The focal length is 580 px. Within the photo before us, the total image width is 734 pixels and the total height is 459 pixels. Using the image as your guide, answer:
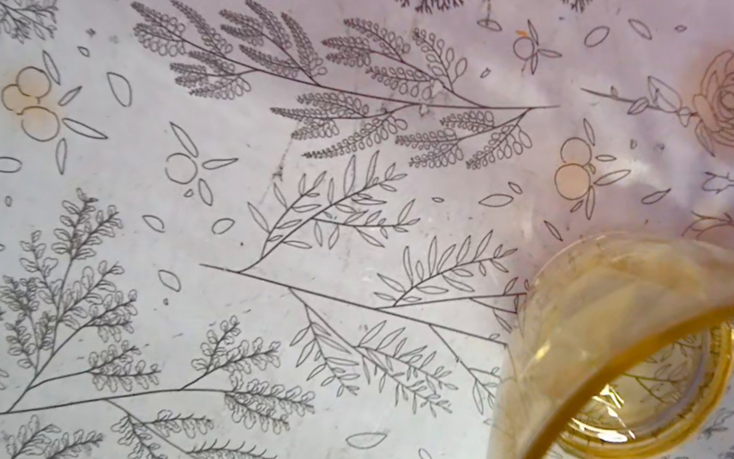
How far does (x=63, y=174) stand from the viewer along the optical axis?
17.9 cm

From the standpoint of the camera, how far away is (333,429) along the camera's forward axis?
0.589ft

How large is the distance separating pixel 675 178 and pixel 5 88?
18.1 cm

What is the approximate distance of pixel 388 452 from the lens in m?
0.178

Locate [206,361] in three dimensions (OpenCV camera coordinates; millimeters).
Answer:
(-42, 34, 182)

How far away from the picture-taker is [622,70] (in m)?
0.144

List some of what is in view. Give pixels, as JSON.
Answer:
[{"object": "amber tumbler", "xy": [602, 289]}]

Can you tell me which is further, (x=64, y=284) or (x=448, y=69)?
(x=64, y=284)

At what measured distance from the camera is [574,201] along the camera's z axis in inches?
6.05

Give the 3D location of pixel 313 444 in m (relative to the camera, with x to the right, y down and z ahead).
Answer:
(-0.013, 0.058, 0.181)

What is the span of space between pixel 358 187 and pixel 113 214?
0.066 meters

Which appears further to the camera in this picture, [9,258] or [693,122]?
[9,258]

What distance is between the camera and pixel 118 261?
0.181 meters

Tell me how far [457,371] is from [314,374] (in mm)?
41

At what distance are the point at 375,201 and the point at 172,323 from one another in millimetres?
65

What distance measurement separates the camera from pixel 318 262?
0.171 meters

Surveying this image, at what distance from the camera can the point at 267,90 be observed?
164mm
